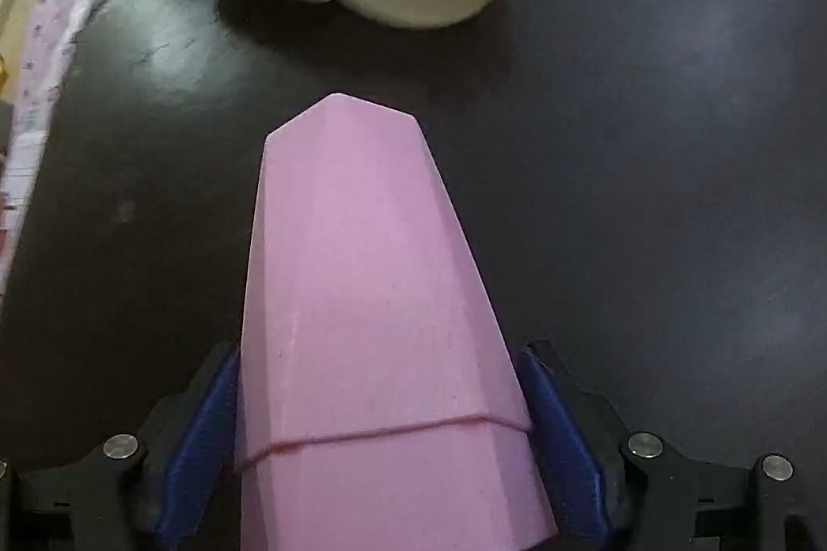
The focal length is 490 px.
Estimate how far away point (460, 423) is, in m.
0.086
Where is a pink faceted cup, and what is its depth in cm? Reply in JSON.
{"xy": [363, 331], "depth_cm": 10.0}
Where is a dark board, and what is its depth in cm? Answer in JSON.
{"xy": [678, 172], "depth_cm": 14.4}
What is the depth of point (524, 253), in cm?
15.7
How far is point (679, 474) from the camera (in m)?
0.062
